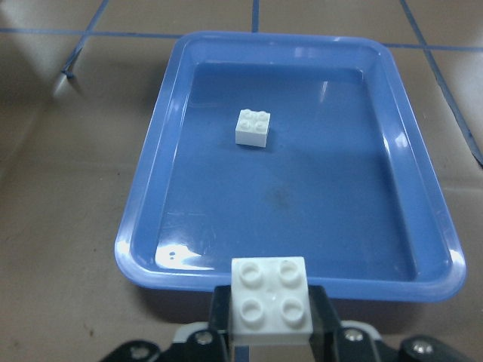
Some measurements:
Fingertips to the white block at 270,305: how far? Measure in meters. About 0.022 m.
